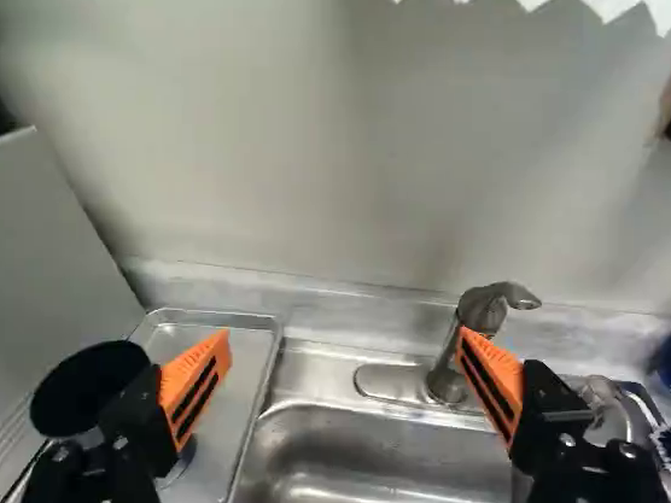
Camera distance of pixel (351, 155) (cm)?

34.1 cm, roughly.

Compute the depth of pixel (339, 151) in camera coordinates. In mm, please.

Somewhere near 341 mm.

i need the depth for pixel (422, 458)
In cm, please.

It's about 42.0 cm away.

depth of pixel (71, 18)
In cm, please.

About 30.1 cm.

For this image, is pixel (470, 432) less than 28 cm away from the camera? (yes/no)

no

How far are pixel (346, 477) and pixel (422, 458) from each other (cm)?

13.7 cm or so.

